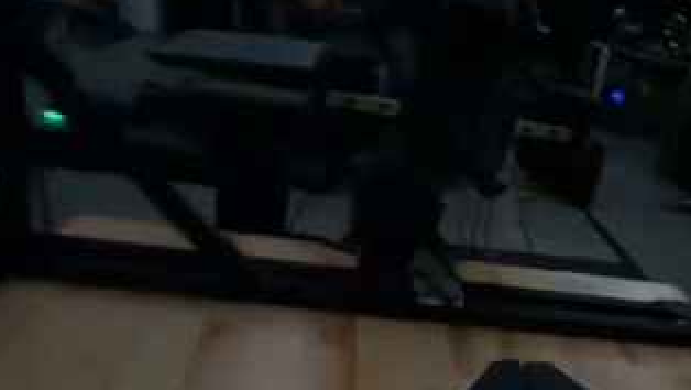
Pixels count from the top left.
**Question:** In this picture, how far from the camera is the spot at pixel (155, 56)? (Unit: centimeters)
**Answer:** 105.8 centimeters.

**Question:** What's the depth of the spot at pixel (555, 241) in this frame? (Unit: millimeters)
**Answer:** 3467 millimeters.

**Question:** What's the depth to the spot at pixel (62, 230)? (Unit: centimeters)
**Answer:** 81.7 centimeters.

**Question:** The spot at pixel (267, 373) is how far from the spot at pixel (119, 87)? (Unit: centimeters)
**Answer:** 63.1 centimeters.

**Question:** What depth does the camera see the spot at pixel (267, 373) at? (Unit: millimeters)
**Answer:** 605 millimeters.

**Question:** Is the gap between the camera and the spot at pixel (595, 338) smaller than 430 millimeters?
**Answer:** Nope.

